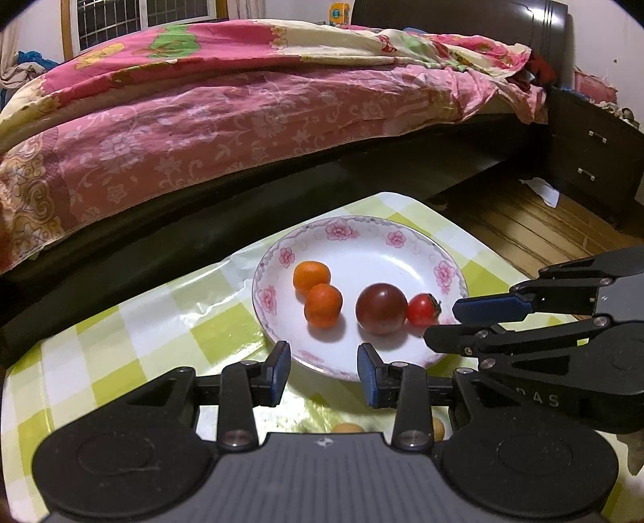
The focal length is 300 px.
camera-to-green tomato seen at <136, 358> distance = No green tomato visible.
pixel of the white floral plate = <403, 258>
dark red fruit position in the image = <380, 309>
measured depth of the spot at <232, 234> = 12.7 inches.
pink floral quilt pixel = <241, 109>
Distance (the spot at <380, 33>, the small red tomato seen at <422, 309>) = 22.5 inches.
